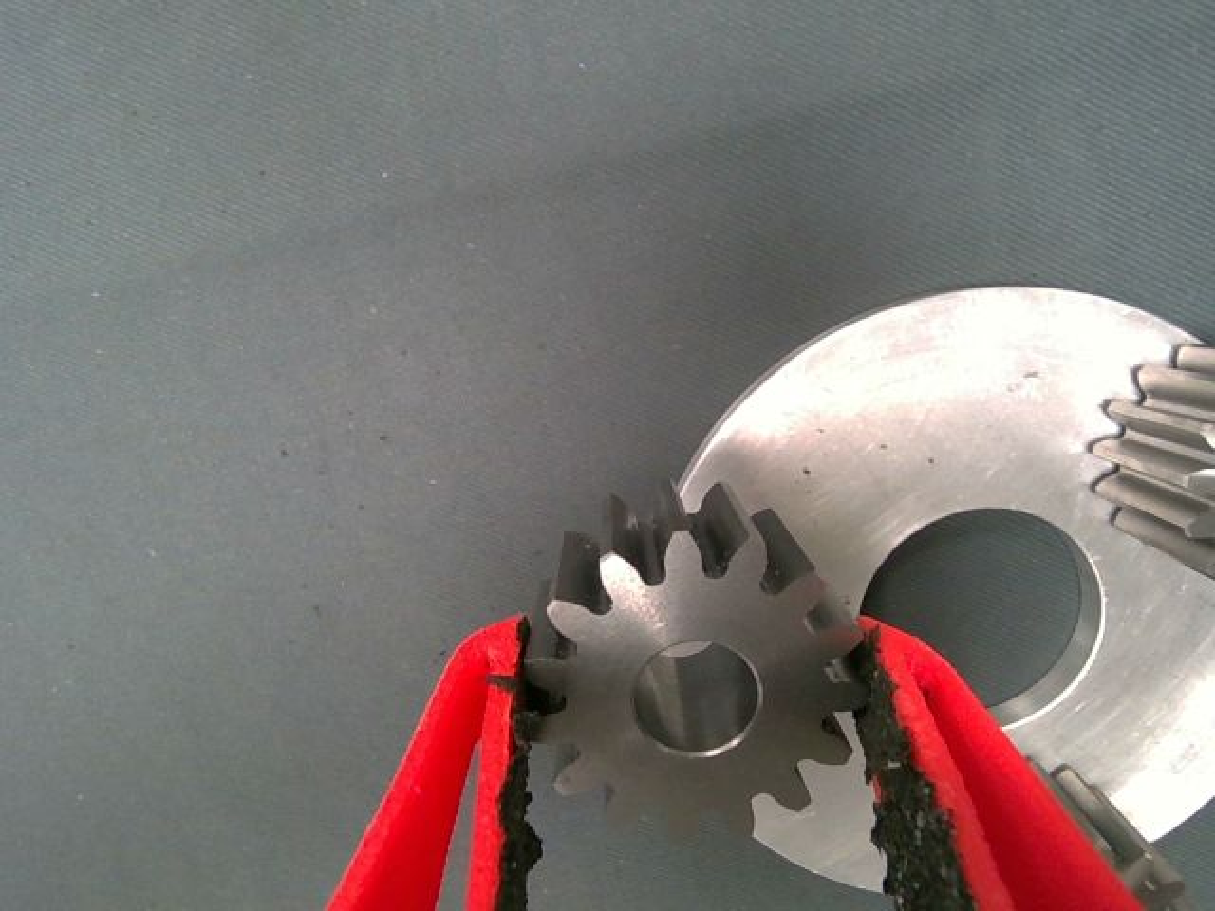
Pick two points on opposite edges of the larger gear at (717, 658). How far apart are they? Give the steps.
Actual size ≈ 3.6 cm
Edge pixels: (528, 658), (841, 658)
Size in pixels = 841 - 528 = 313 px
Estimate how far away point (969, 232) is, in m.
0.147
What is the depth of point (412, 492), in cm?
16.1
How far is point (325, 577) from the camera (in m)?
0.166
